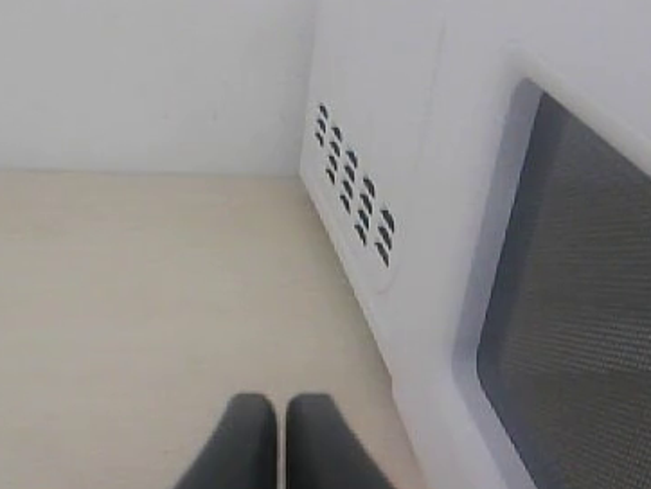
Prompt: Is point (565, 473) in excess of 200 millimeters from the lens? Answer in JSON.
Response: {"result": true}

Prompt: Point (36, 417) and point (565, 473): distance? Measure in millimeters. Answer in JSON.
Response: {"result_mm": 249}

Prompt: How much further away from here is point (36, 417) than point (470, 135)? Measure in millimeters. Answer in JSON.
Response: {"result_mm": 62}

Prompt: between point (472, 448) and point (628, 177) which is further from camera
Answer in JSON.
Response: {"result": "point (472, 448)"}

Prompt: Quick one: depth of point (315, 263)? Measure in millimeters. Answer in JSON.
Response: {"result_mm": 590}

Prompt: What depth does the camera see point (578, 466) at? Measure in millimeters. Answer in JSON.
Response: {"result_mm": 295}

